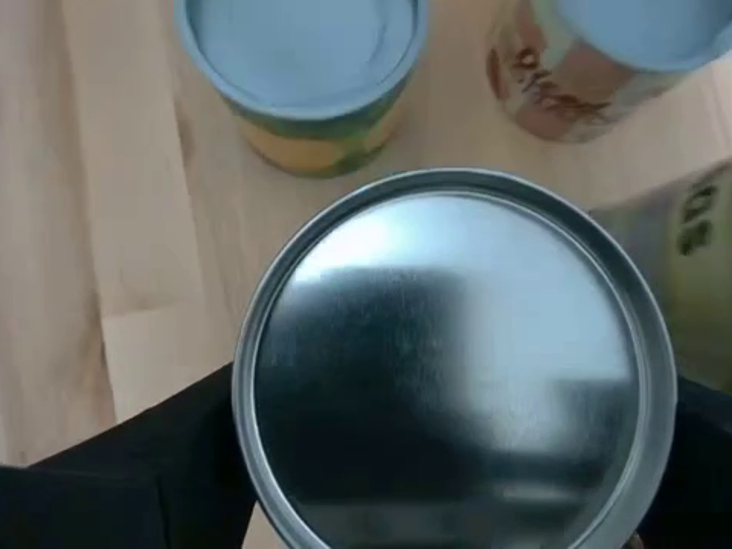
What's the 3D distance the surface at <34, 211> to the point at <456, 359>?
21.6 centimetres.
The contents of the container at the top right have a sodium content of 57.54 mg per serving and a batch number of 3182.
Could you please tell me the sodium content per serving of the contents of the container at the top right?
It is 57.54 mg per serving.
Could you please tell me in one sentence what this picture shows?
It shows a close view of a shiny metal lid or can end held between dark gripper fingers, with other labelled containers on a pale wooden surface behind it.
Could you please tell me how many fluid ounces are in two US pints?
32 US fluid ounces
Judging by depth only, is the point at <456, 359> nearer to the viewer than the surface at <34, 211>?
Yes.
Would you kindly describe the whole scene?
A round, shiny metal can end fills much of the view, with dark gripper parts on either side of it. Behind it, on a light wooden surface, are two containers with pale bluish-grey tops, one with a green and yellow-orange side and the other with a reddish-brown and cream side. Another container with dark lettering is partly visible at the right edge.
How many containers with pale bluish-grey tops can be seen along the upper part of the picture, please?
There are two of them.
